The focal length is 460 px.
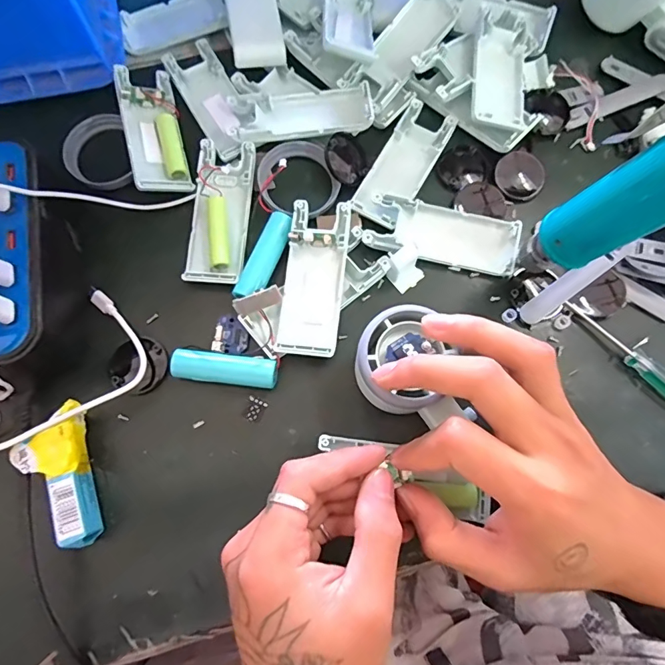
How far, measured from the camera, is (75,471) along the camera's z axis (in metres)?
0.268

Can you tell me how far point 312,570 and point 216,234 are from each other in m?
0.217

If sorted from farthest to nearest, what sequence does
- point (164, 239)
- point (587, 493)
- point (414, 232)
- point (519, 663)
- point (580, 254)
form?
point (519, 663), point (164, 239), point (414, 232), point (580, 254), point (587, 493)

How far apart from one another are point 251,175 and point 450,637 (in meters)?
0.462

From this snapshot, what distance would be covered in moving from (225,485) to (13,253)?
0.188 m

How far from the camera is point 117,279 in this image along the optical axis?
0.343 metres

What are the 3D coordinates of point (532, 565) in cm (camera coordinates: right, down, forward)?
(9.5, 11.1, 21.8)

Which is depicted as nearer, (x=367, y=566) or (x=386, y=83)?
(x=367, y=566)

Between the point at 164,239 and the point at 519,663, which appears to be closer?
the point at 164,239

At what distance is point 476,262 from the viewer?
1.044 feet

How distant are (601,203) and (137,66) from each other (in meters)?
0.348

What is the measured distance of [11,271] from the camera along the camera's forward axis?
0.257 m

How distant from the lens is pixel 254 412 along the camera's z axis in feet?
0.982

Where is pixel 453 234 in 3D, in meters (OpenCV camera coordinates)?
(0.084, -0.069, 0.319)

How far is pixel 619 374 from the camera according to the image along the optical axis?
0.303m

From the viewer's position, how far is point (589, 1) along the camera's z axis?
1.276 ft

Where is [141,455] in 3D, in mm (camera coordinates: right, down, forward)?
(-122, 78, 292)

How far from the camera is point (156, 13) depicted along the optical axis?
36.9cm

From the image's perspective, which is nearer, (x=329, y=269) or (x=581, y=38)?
(x=329, y=269)

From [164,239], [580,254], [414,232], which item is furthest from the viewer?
[164,239]

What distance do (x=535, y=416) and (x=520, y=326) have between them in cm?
11.4

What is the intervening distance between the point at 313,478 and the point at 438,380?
0.255 feet

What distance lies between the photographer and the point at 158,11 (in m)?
0.370
